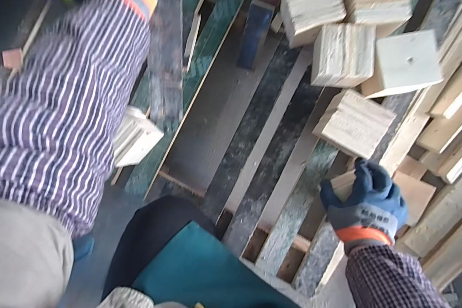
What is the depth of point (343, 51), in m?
0.43
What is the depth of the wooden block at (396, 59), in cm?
44.8
